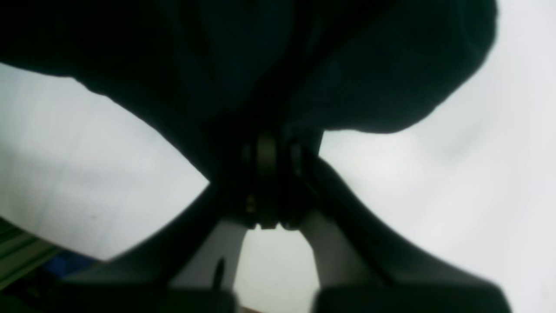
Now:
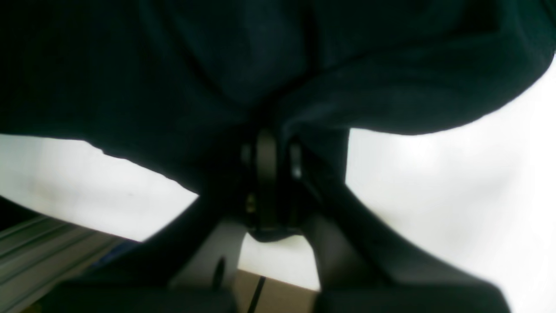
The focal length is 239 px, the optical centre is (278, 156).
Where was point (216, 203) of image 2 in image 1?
on the gripper
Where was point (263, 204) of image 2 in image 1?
on the gripper
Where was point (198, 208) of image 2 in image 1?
on the gripper
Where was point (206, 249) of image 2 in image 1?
on the gripper
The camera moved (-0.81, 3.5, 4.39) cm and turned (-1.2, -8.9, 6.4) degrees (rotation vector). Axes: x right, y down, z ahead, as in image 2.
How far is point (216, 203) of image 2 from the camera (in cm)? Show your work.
In image 1: it moves with the camera, so can't triangulate
Depth by eye ≈ 7.2 cm
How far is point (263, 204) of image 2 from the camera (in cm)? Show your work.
In image 1: it moves with the camera, so can't triangulate
Depth by eye ≈ 10.0 cm
